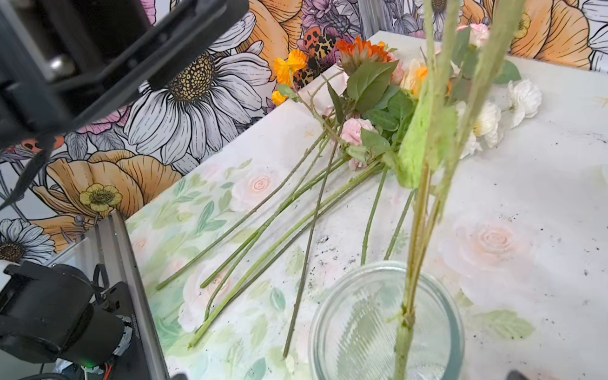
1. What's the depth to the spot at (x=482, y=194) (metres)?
The camera is 0.372 m from the spot at (x=482, y=194).
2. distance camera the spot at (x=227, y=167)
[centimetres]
The camera is 64.4 cm from the spot at (x=227, y=167).
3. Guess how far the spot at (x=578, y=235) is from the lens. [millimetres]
294 mm from the camera.
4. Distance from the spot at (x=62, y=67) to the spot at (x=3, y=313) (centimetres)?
Roughly 32.1 cm.
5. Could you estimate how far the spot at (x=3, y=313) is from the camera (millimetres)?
I'd say 334 mm.
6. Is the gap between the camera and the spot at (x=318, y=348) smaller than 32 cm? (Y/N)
Y
